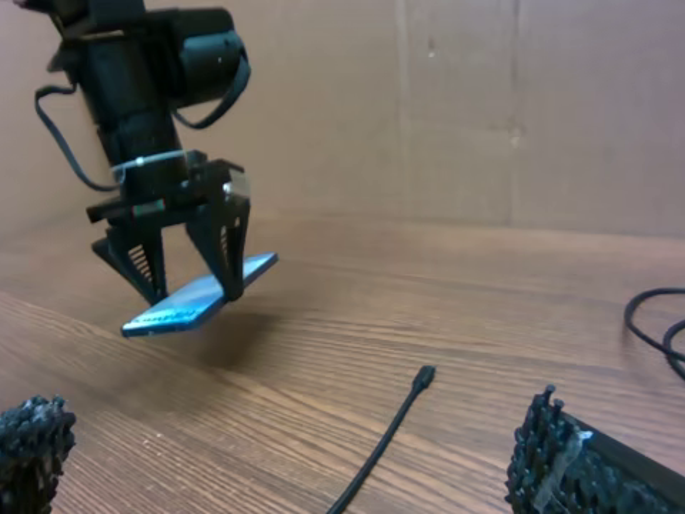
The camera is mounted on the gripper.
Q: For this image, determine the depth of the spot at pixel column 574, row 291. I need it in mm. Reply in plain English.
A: I'd say 465 mm.
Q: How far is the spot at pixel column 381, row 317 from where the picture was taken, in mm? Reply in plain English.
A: It's roughly 465 mm from the lens.
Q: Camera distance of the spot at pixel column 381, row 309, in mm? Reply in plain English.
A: The depth is 479 mm.
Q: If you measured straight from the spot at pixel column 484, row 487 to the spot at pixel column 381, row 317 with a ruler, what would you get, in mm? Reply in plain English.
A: Estimated: 201 mm.
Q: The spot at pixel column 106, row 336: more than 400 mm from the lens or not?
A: Yes.
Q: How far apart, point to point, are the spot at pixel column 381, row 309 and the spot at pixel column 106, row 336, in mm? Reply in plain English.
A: The distance is about 304 mm.
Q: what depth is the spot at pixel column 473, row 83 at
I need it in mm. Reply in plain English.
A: It's 576 mm away.
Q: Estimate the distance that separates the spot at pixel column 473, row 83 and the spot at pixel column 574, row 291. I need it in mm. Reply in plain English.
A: Close to 276 mm.
